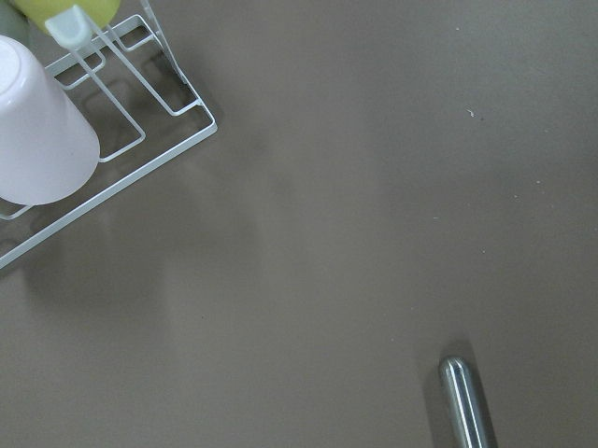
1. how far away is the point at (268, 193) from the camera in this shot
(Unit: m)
0.373 m or so.
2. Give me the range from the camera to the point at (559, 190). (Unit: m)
The camera is 0.381 m from the point at (559, 190).
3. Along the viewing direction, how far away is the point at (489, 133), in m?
Looks like 0.390 m.
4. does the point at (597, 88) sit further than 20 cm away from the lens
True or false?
True.
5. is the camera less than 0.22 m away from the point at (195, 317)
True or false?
False.
